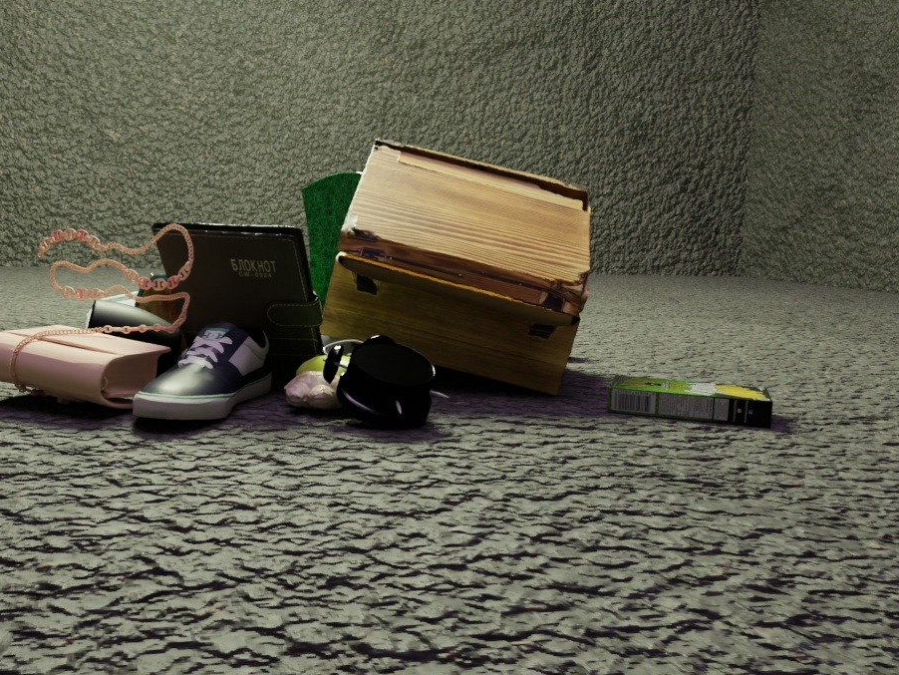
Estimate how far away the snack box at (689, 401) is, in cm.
92.4
